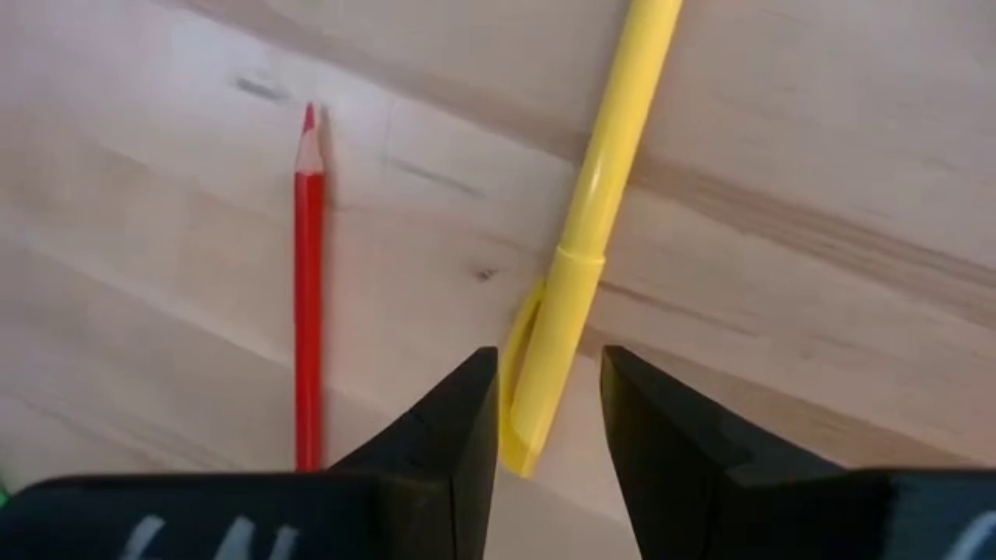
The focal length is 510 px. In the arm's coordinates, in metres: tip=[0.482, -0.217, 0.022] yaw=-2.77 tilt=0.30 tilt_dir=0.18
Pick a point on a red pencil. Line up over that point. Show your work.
Red pencil: pixel (308, 296)
Going straight down, the gripper lands at: (567, 339)
Offset right in the image ≈ -0.071 m
Offset up in the image ≈ 0.005 m
Image right, in the arm's axes = (cos(yaw), sin(yaw)) = (cos(-2.77), sin(-2.77)) = (-0.932, -0.363)
Image up, in the arm's axes = (-sin(yaw), cos(yaw)) = (0.363, -0.932)
Move = offset right * image right + offset up * image up = -0.071 * (-0.932, -0.363) + 0.005 * (0.363, -0.932) = (0.068, 0.021) m
New position = tip + move = (0.482, -0.217) + (0.068, 0.021) = (0.550, -0.196) m
Distance to move = sqrt(0.068^2 + 0.021^2) = 0.071 m
Lined up before the move (within 0.02 m)? 0.071 >= 0.02, so no
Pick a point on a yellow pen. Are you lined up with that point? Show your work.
Yellow pen: pixel (579, 266)
Going straight down, the gripper lands at: (567, 339)
Offset right in the image ≈ 0.002 m
Offset up in the image ≈ 0.019 m
Image right, in the arm's axes = (cos(yaw), sin(yaw)) = (cos(-2.77), sin(-2.77)) = (-0.932, -0.363)
Image up, in the arm's axes = (-sin(yaw), cos(yaw)) = (0.363, -0.932)
Move = offset right * image right + offset up * image up = 0.002 * (-0.932, -0.363) + 0.019 * (0.363, -0.932) = (0.005, -0.018) m
New position = tip + move = (0.482, -0.217) + (0.005, -0.018) = (0.487, -0.235) m
Distance to move = sqrt(0.005^2 + (-0.018)^2) = 0.019 m
Lined up (within 0.02 m)? 0.019 < 0.02, so yes
